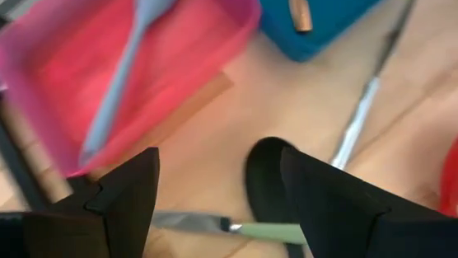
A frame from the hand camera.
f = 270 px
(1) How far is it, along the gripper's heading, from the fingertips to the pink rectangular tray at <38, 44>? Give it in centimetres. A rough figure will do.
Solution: about 25 centimetres
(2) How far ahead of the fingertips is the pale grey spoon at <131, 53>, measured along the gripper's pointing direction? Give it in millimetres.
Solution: about 223 millimetres
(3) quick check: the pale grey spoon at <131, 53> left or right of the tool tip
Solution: left
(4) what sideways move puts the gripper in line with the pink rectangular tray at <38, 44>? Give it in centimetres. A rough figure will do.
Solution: 21 centimetres left
